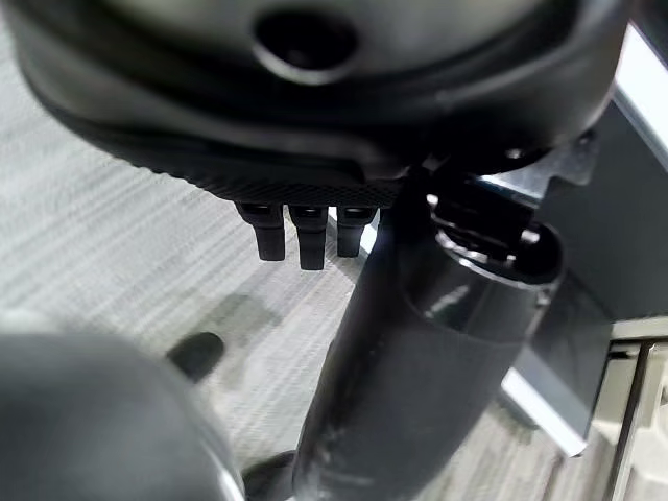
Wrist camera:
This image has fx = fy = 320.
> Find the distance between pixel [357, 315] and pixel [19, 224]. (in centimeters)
62.2 cm.
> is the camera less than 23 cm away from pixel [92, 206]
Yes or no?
No.
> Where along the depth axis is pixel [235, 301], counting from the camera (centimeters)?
54.4 cm.
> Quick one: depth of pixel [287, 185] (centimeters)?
7.0 cm.
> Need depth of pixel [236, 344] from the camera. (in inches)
20.9 in.
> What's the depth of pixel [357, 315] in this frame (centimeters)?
7.5 cm.
